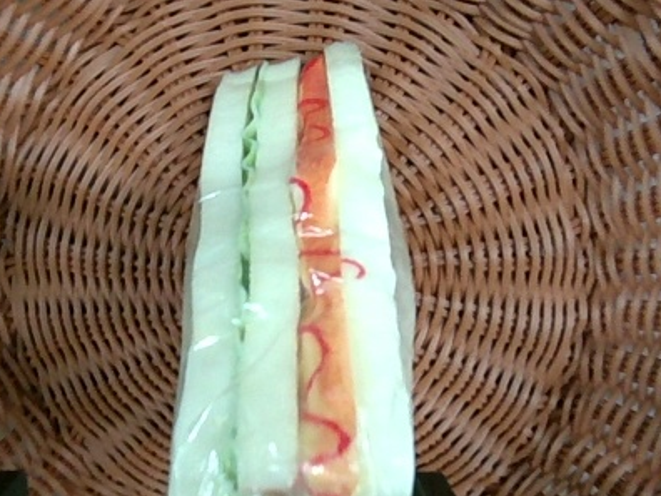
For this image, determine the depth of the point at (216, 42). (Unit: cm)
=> 22.9 cm.
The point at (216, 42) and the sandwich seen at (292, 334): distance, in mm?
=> 134 mm.
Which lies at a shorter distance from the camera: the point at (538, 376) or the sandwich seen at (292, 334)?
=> The sandwich seen at (292, 334).
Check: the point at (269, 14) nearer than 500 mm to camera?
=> Yes.
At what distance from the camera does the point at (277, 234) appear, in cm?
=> 14.8 cm.
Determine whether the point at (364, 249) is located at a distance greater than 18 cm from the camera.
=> No.
